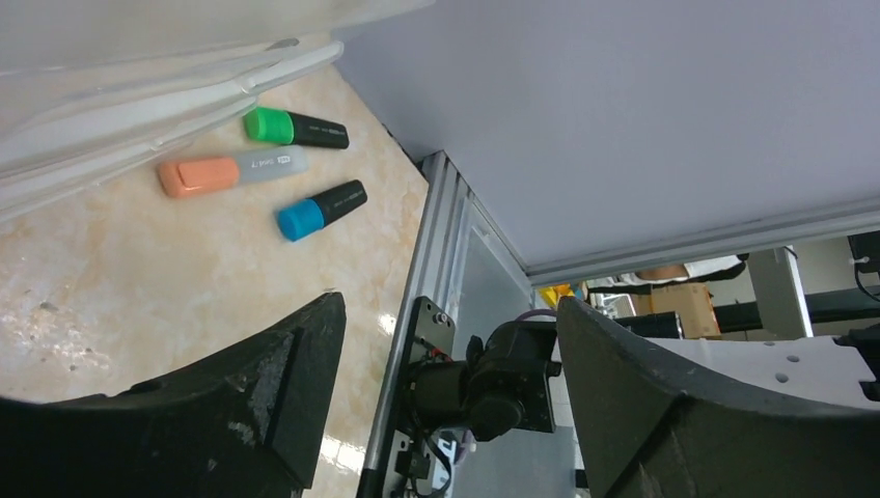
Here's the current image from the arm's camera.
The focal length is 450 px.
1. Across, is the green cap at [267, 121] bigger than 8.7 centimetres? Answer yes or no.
no
